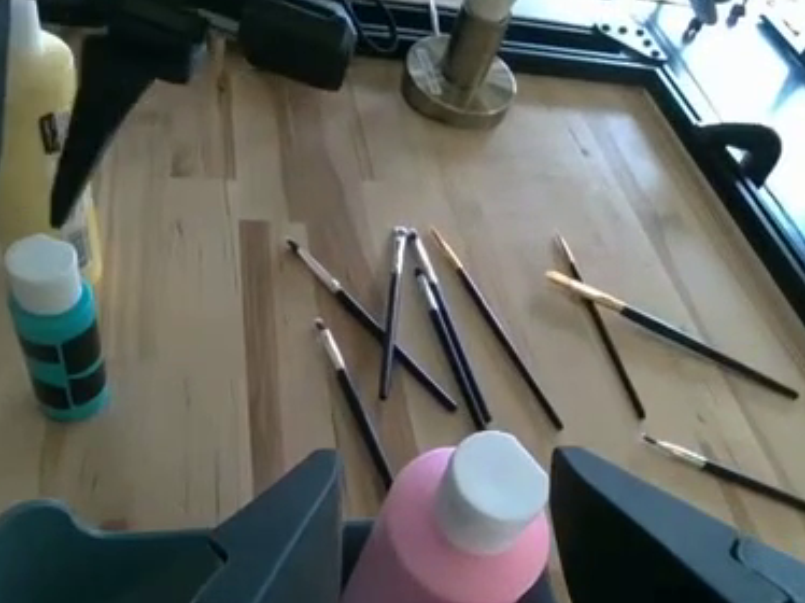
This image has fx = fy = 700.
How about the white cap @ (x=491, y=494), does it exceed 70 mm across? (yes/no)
No
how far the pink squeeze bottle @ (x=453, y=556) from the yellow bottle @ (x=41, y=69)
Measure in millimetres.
261 mm
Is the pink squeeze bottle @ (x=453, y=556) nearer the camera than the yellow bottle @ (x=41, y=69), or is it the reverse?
The pink squeeze bottle
